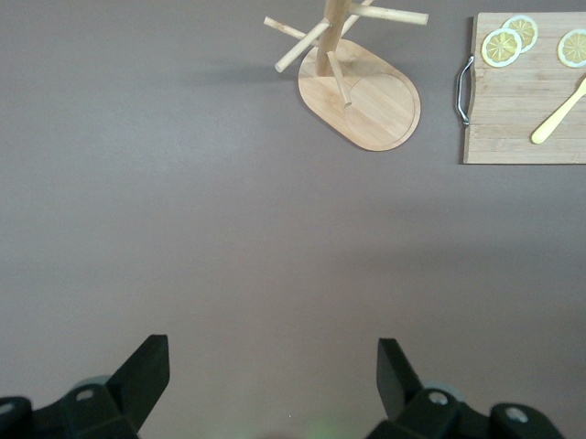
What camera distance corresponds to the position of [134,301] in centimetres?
66.1

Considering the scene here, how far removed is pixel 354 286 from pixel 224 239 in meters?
0.25

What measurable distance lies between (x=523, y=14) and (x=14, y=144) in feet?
2.88

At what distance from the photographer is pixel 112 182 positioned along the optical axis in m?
0.63

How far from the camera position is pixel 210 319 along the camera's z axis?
2.185ft

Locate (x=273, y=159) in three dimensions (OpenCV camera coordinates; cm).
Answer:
(-3.9, -11.1, 61.8)

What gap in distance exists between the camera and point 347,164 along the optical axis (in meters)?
0.62

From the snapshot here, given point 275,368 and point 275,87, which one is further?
point 275,368

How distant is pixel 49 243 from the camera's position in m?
0.64

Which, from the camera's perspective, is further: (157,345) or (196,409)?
(196,409)

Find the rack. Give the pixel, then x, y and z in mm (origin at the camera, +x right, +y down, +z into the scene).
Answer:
(366, 101), at (118, -204, 591)

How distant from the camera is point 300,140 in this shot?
0.61 metres

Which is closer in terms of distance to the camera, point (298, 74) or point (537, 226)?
point (298, 74)

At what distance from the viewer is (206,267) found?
65.0 centimetres

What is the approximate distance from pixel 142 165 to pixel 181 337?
327 millimetres

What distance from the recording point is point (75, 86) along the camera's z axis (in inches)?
23.63

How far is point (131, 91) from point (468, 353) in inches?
30.52

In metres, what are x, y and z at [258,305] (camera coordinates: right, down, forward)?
(-0.069, 0.152, 0.660)
